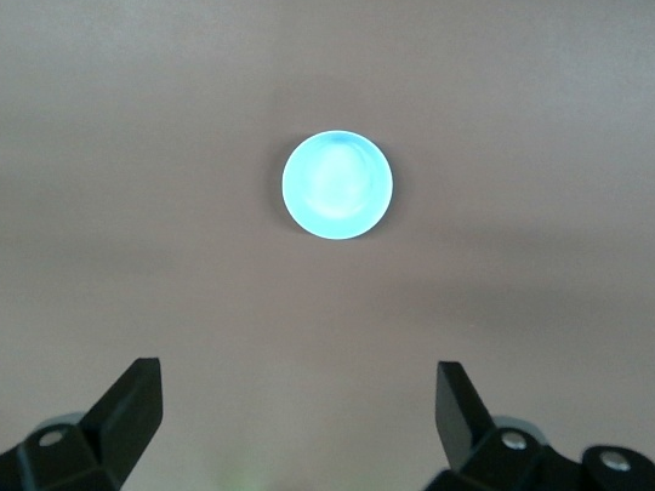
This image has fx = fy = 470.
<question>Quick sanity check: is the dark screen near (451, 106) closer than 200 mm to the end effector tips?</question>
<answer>No dark screen visible.</answer>
